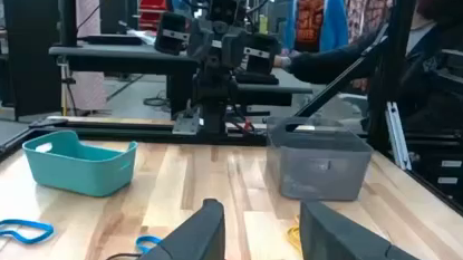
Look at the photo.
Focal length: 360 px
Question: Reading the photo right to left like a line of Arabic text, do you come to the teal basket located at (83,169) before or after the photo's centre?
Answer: After

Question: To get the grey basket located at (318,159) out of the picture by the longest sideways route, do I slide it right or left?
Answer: Left

